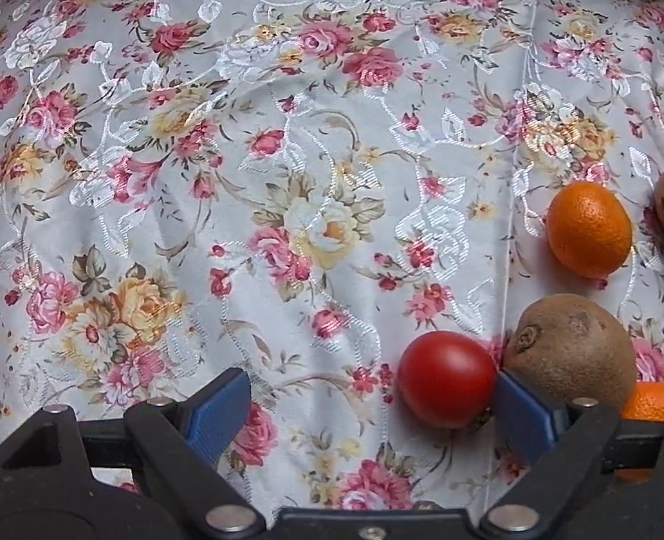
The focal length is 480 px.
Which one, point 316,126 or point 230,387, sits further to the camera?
point 316,126

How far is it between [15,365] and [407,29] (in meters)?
0.245

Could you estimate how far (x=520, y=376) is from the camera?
0.447ft

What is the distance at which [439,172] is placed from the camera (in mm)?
204

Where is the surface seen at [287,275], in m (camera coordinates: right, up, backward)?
(-0.018, -0.002, -0.188)

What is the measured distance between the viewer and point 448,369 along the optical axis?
15.4 cm

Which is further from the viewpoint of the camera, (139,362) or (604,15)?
(604,15)

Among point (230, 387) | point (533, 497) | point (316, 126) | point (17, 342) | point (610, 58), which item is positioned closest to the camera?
point (533, 497)

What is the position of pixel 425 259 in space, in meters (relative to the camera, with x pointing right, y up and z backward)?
(0.038, 0.004, -0.192)

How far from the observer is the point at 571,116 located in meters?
0.218

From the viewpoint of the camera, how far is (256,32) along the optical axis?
8.86 inches

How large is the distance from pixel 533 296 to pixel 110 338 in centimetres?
17.5

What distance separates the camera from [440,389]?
0.503 ft

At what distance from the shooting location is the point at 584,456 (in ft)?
0.235

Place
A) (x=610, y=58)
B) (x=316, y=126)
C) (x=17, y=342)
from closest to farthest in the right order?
(x=17, y=342), (x=316, y=126), (x=610, y=58)

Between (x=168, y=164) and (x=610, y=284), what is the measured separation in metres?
0.206

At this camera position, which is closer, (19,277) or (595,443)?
(595,443)

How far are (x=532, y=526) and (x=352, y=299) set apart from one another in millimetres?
133

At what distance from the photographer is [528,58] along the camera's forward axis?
22.2 centimetres

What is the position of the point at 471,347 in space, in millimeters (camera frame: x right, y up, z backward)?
(47, -27, -157)

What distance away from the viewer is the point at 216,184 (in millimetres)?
198

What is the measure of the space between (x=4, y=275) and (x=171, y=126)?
103 millimetres

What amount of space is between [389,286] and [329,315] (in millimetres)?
26
